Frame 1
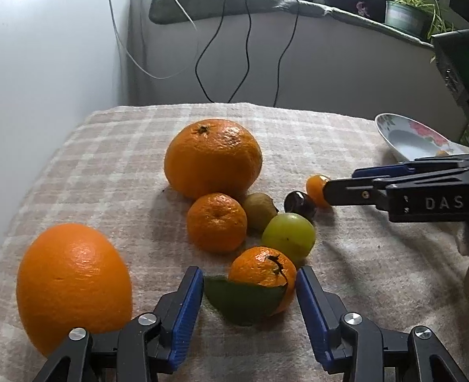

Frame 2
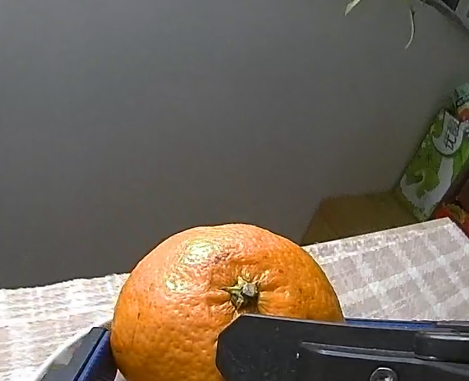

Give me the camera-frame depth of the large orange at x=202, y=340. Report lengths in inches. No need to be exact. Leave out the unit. 3
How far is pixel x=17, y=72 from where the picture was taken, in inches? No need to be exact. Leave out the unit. 14
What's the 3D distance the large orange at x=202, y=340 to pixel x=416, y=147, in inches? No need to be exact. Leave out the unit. 31
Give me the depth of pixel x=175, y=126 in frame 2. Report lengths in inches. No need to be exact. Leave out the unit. 20
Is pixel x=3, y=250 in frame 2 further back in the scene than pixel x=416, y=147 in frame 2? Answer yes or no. no
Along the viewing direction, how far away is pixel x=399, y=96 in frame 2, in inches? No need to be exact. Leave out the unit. 25
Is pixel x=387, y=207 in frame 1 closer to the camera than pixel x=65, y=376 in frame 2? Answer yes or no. no
